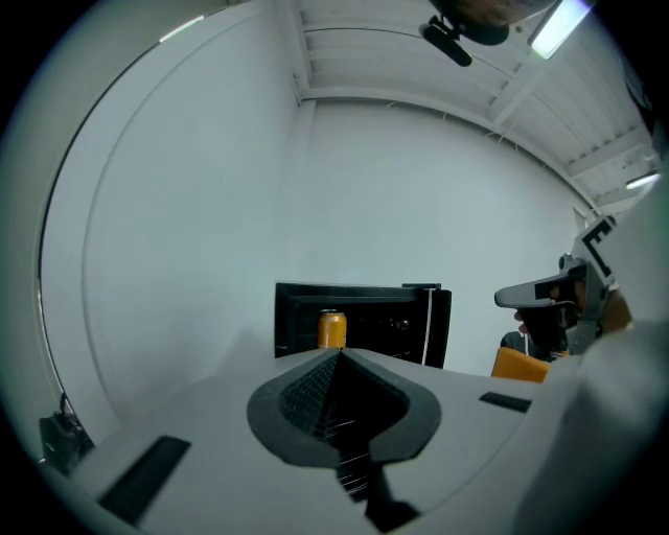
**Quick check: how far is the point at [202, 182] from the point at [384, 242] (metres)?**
1.000

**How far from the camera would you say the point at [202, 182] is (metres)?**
0.400

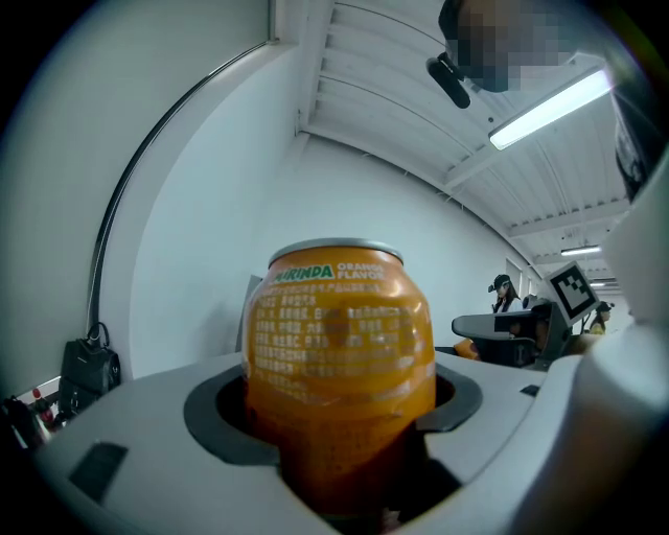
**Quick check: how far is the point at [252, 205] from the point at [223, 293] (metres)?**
0.700

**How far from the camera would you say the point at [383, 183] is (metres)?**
1.693

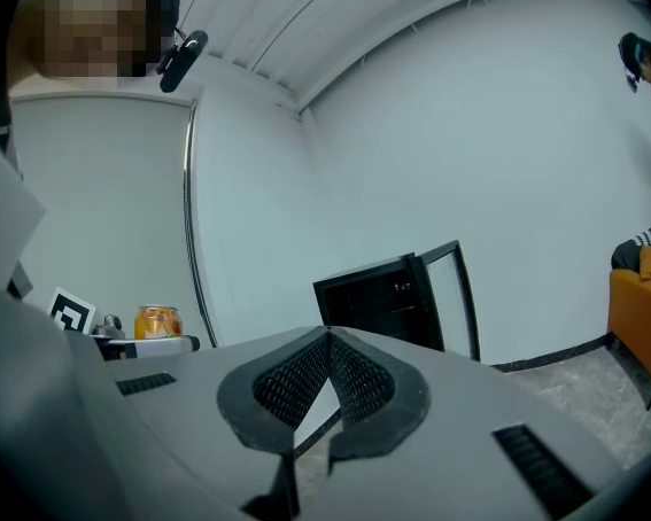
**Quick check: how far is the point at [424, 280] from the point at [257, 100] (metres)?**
1.858

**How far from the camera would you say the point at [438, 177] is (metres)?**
0.915

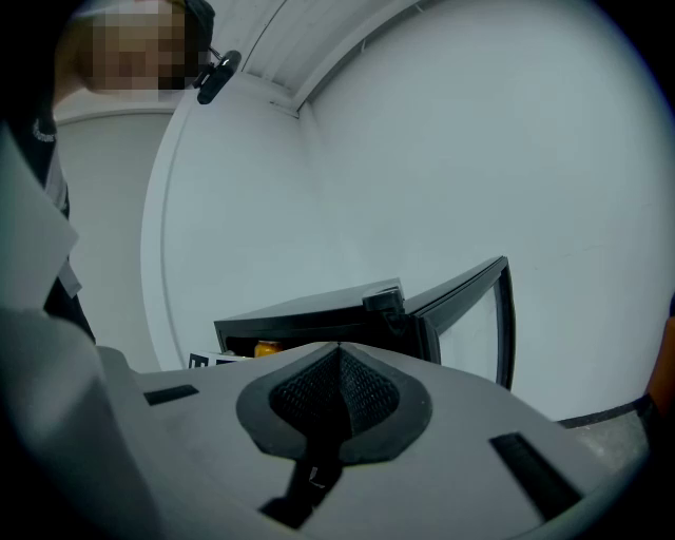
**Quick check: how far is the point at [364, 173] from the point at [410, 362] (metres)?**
0.980

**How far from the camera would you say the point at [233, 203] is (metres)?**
0.703

